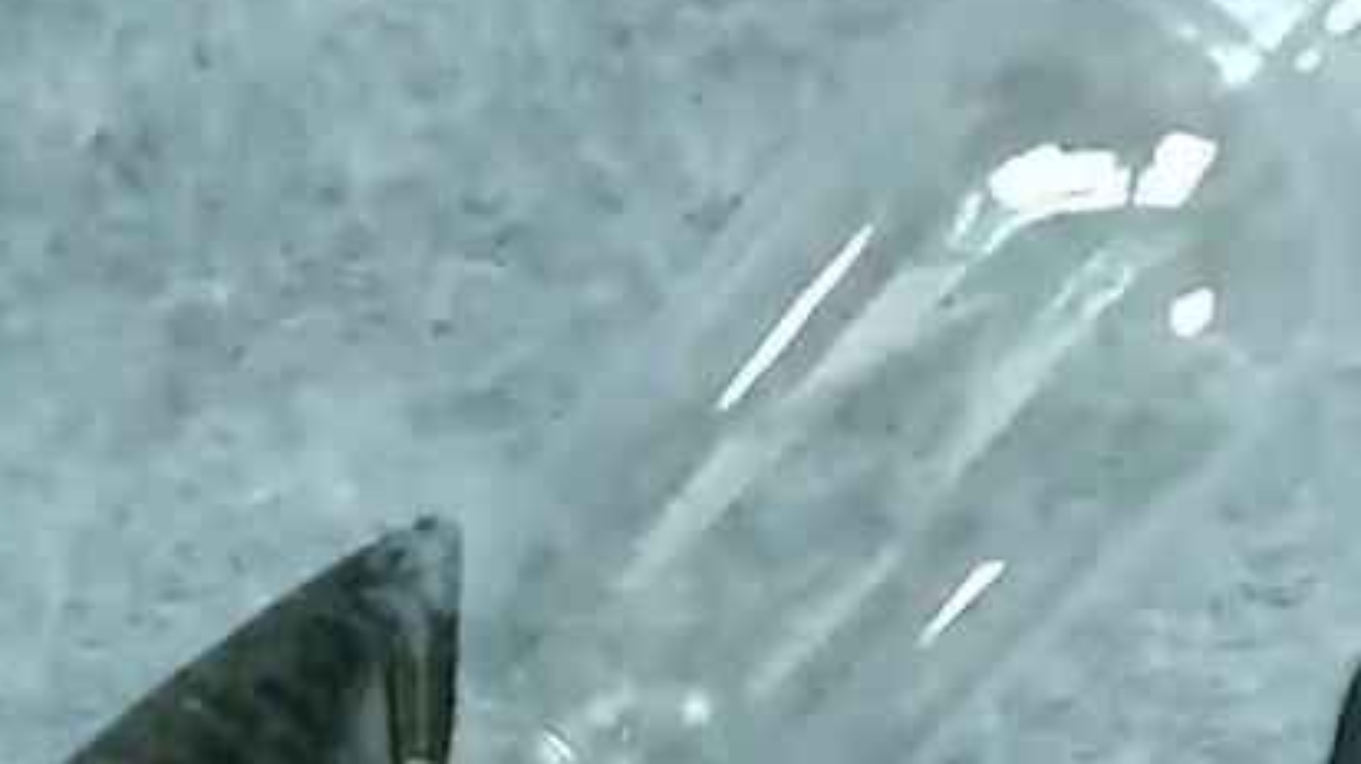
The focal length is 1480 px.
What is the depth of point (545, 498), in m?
0.149
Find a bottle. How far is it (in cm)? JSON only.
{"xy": [1016, 301], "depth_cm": 13.7}
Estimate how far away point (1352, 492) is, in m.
0.141
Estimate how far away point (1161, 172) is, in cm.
13.2
